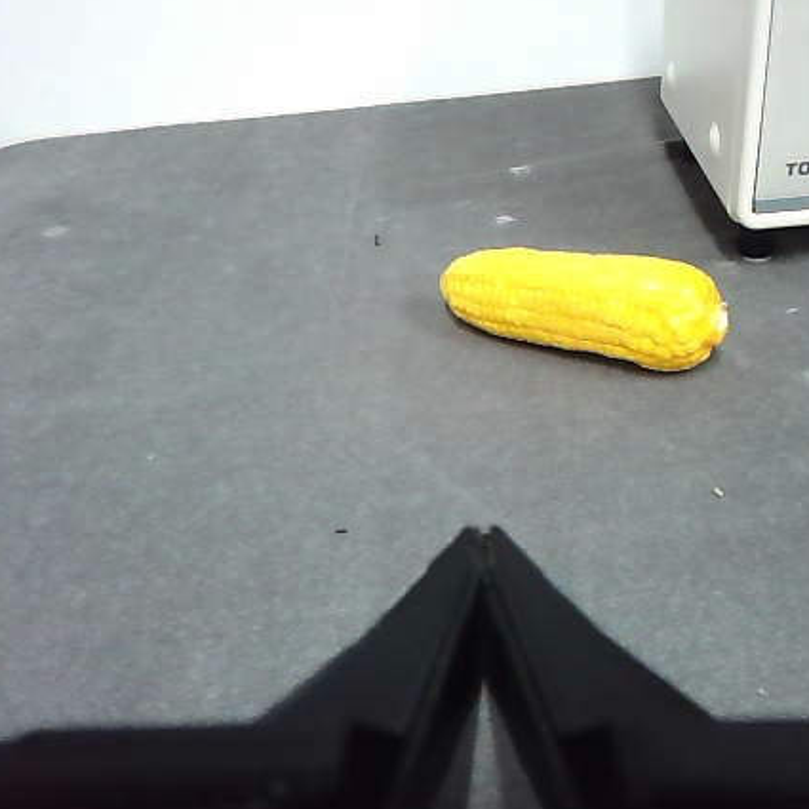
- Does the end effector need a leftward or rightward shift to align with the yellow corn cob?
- Right
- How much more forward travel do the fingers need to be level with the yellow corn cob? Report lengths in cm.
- About 24 centimetres
